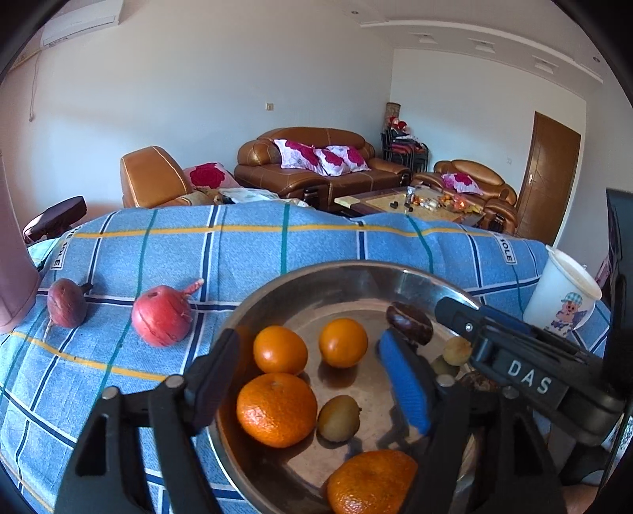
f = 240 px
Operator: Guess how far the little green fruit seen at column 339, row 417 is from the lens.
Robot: Somewhere near 12.1 centimeters.
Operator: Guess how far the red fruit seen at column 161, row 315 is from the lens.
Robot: Somewhere near 15.1 centimeters.
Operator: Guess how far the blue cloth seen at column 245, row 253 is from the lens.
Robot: Somewhere near 23.0 centimeters.
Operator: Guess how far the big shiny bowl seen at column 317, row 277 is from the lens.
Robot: Somewhere near 21.5 centimeters.
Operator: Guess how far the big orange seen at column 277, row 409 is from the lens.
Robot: Somewhere near 11.0 centimeters.
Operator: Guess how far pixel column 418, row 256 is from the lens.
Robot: Somewhere near 24.0 centimeters.
